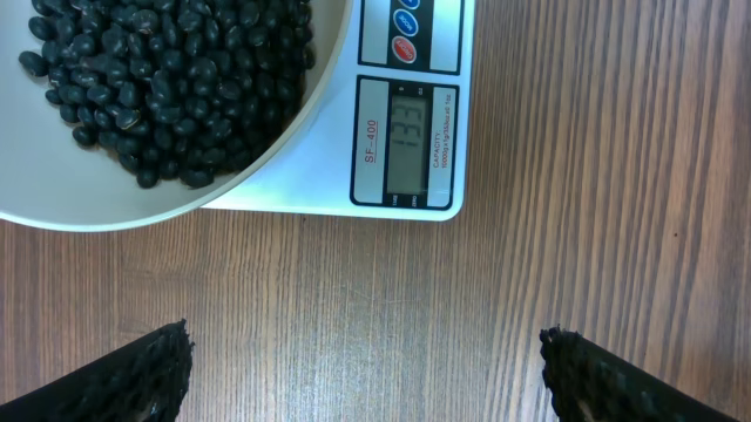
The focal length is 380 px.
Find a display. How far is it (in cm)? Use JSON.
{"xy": [405, 179], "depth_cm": 20.3}
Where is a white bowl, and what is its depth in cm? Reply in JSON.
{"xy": [68, 191], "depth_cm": 14.4}
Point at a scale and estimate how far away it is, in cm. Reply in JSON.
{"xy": [373, 165], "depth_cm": 20.0}
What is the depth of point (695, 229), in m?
0.227
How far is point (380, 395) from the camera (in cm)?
22.5
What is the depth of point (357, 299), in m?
0.222
